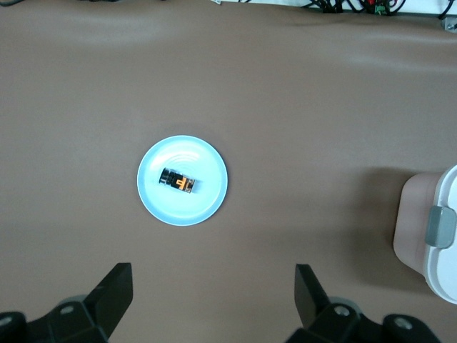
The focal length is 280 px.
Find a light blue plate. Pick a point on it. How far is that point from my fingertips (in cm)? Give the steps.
Where the fingertips would meet: pixel (213, 279), depth ≈ 16.4 cm
Light blue plate: pixel (188, 155), depth ≈ 58.1 cm
Ahead = object depth - fingertip depth = 58.1 - 16.4 = 41.7 cm
Right of the fingertips ≈ -7.9 cm
Down from the fingertips ≈ -10.2 cm
Distance = sqrt(ahead^2 + right^2 + down^2) = sqrt(41.7^2 + (-7.9)^2 + (-10.2)^2) = 43.7 cm
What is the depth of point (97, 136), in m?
0.583
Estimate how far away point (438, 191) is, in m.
0.445
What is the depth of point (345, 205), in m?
0.590
